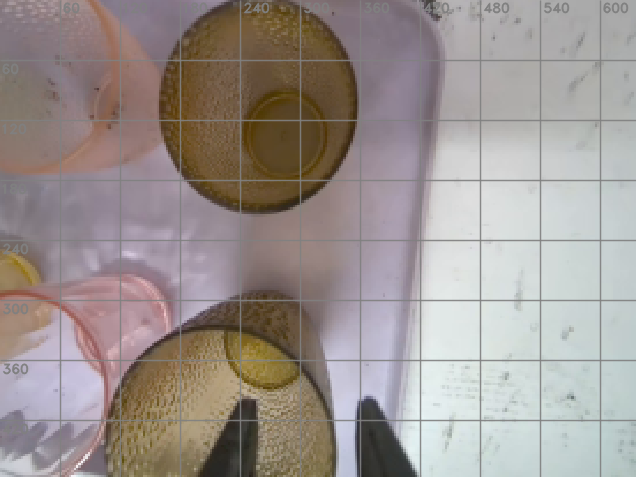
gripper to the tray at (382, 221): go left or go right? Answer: right
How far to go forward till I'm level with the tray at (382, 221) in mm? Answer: 122
